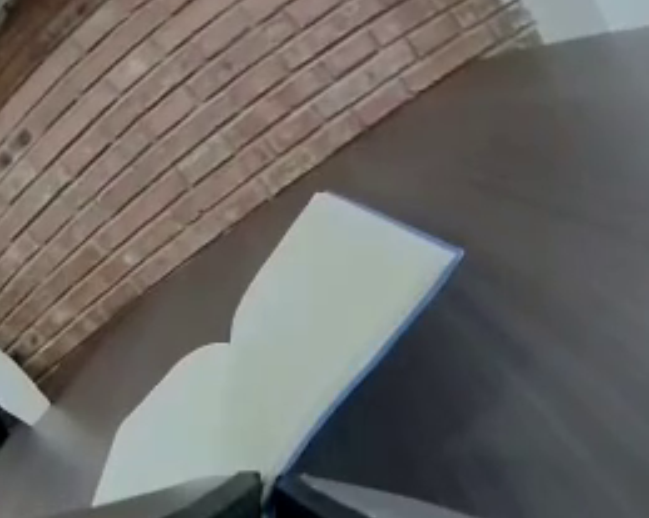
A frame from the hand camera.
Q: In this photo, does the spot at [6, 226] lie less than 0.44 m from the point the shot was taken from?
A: no
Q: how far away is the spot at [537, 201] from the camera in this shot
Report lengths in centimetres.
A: The camera is 23.4 cm from the spot at [537, 201].
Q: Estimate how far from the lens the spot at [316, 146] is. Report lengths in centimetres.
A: About 76.3 cm from the camera.
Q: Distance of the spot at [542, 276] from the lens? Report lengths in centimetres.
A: 18.2 cm.
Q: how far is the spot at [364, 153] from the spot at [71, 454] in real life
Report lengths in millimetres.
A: Looks like 579 mm.
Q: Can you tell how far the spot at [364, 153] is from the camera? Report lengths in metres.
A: 0.607 m.
